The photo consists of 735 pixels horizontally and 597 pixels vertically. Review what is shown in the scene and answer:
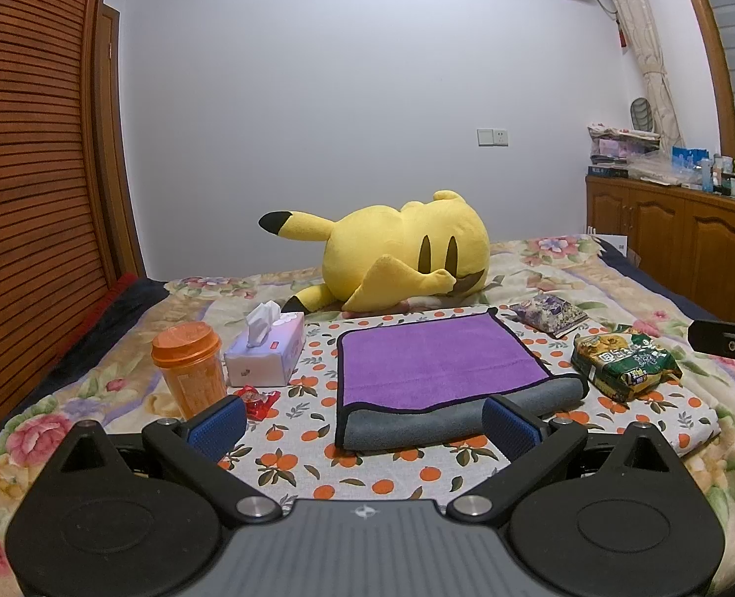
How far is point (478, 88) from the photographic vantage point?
1.640 meters

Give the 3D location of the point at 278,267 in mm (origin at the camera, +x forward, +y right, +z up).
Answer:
(1905, -471, 166)

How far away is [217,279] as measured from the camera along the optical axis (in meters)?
1.083

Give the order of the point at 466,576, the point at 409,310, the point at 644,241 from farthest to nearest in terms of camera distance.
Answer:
the point at 644,241 > the point at 409,310 > the point at 466,576

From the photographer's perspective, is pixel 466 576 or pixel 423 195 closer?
pixel 466 576

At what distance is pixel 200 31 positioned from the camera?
143.2cm

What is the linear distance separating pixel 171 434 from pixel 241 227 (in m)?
1.883

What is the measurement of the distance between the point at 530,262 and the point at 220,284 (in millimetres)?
942

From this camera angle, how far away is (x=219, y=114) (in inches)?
63.52

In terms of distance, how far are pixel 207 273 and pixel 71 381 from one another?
1460 millimetres

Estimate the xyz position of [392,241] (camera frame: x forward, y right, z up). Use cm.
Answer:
(78.3, 5.4, 12.2)

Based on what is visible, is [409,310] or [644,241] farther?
[644,241]

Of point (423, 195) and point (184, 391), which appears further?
point (423, 195)

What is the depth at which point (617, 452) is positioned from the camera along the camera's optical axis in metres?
0.068

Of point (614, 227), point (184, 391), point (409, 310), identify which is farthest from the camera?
point (614, 227)

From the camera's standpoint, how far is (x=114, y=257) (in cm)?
84.6

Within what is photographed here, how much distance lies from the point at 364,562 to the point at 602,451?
72 mm

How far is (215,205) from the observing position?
1771 mm

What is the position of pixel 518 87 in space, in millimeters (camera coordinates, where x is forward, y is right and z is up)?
(1635, 817, 1150)

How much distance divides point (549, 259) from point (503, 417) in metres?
1.073

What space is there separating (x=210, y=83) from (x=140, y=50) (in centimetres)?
56.6

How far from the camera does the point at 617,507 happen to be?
0.049m

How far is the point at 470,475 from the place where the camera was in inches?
12.59
